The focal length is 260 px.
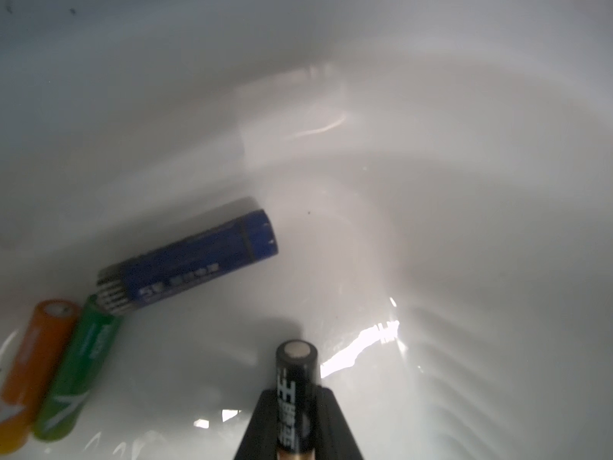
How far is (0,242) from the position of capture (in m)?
0.063

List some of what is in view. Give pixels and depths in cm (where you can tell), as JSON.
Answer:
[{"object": "black battery", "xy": [294, 360], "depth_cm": 7.7}, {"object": "box", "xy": [453, 158]}]

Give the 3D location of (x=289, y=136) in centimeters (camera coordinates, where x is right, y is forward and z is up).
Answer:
(-0.5, 7.3, 2.4)

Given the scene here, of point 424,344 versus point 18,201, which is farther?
point 424,344

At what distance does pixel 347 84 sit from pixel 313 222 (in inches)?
1.45

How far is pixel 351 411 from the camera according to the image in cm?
9.8

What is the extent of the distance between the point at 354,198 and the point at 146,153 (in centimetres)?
5.9

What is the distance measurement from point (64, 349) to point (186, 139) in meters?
0.065

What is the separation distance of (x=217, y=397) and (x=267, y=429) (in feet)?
0.083

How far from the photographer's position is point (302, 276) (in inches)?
3.29

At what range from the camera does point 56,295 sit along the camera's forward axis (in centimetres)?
6.9

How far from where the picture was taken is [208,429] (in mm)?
87

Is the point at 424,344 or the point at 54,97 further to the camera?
the point at 424,344

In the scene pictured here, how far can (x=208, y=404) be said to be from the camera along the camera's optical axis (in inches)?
3.34

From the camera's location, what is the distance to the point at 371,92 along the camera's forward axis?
0.238 feet

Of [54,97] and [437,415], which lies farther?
[437,415]

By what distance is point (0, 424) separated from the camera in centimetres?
6.4

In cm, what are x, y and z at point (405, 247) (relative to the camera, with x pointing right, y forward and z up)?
(3.3, 8.7, -0.6)
